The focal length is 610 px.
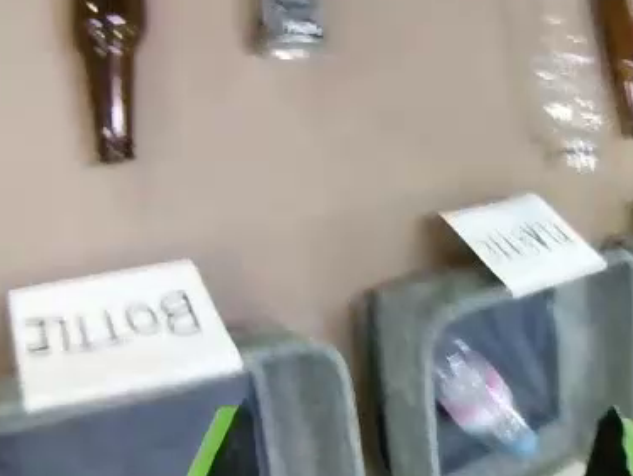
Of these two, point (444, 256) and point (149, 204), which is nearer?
point (149, 204)

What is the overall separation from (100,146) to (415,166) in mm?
279

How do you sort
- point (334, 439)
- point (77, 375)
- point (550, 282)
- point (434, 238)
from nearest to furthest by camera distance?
point (77, 375), point (334, 439), point (550, 282), point (434, 238)

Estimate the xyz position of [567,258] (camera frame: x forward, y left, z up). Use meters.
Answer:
(0.507, -0.219, -0.016)

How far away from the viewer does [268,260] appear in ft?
1.553

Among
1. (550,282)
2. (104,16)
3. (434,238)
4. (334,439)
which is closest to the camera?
(104,16)

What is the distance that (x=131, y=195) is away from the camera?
424 mm

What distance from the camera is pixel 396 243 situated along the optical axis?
53.2cm

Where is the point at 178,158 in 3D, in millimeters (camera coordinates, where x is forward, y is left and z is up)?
(441, 101, 58)

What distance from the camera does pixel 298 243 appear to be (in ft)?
1.596

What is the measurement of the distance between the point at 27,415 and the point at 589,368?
1.785ft

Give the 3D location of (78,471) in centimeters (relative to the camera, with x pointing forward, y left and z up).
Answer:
(39.4, 17.2, -16.2)

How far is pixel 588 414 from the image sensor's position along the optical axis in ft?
2.004

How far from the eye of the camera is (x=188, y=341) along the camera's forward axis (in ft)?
1.215

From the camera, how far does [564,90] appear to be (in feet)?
2.132

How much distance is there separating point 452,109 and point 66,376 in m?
0.413

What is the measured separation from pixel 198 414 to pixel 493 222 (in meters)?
0.295

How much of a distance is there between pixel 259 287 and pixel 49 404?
19.6 cm

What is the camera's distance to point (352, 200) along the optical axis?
20.13 inches

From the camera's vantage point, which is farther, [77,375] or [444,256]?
[444,256]

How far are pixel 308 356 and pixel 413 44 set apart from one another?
0.302 m

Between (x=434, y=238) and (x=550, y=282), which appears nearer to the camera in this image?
(x=550, y=282)

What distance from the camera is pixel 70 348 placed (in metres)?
0.344
